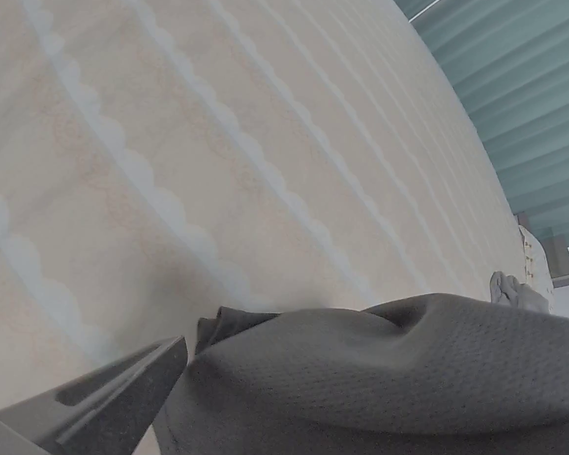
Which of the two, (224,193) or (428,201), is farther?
(428,201)

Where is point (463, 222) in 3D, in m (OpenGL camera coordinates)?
(0.338, 0.007, -0.416)

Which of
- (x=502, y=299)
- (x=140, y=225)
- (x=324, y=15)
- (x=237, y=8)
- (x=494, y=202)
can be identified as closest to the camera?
(x=140, y=225)

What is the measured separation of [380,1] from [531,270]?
1245 millimetres

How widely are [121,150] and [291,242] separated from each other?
0.408 ft

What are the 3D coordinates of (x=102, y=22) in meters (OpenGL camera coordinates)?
(-0.137, 0.147, -0.130)

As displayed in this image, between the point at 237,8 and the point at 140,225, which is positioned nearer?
the point at 140,225

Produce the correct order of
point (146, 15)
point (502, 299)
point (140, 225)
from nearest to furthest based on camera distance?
point (140, 225) < point (146, 15) < point (502, 299)

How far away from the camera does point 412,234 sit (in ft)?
0.93

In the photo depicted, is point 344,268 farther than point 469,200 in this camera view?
No

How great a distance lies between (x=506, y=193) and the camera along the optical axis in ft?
4.02

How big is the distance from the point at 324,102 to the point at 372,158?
83 mm

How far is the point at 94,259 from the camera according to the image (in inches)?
4.40

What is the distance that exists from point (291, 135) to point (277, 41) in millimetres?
122

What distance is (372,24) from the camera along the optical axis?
1.458ft

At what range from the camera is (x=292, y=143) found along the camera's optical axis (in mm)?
206

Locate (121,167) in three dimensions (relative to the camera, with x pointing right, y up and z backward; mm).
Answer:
(-92, 33, -129)

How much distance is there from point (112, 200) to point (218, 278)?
73mm

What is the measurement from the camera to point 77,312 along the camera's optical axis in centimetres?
10.1

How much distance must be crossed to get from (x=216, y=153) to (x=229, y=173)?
0.055ft

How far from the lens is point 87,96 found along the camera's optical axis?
12.2 cm

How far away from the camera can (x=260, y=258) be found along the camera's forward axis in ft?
0.54

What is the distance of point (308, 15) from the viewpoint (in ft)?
0.94
